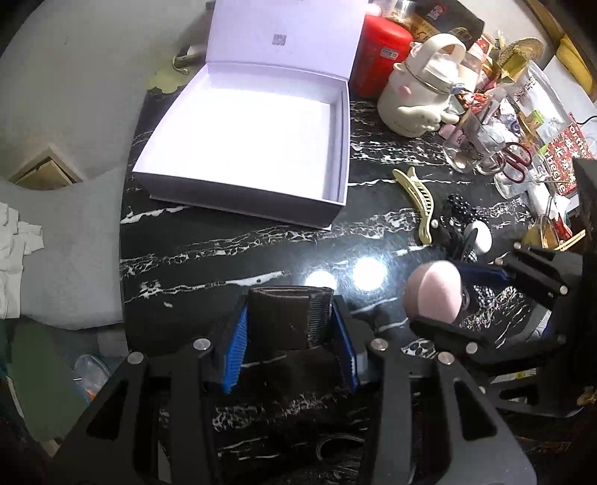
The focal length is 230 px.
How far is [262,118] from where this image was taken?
0.30 meters

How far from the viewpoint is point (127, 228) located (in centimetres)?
23.3

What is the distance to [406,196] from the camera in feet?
0.96

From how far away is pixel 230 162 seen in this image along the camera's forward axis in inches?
10.69

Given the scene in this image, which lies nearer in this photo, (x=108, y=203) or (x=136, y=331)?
(x=136, y=331)

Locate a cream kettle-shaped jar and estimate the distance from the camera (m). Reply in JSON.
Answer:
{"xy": [424, 96], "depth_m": 0.231}

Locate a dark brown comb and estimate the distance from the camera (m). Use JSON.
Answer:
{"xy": [289, 316], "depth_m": 0.095}

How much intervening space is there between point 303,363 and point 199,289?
13.2 cm

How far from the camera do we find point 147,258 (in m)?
0.23

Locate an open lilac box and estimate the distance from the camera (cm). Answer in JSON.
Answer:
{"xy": [246, 138], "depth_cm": 28.7}

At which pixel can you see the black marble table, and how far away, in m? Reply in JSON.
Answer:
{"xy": [208, 257], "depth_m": 0.235}

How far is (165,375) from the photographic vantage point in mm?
61

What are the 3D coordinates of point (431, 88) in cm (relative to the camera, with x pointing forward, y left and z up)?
(21.8, -19.0, 20.4)

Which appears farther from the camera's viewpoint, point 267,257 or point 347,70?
point 347,70

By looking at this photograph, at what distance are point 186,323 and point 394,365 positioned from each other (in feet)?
0.69

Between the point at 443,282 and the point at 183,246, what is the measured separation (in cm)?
24.9

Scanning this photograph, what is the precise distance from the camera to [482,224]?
256 millimetres

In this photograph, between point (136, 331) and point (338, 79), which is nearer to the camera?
point (136, 331)

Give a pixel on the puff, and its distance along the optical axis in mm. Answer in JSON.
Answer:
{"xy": [435, 296], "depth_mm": 128}

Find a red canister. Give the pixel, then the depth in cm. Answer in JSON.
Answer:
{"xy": [381, 56], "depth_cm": 25.6}

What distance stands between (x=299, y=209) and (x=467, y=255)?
0.790ft

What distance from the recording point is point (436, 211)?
0.873ft

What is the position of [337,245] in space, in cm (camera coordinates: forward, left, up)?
(25.6, -5.2, -0.7)
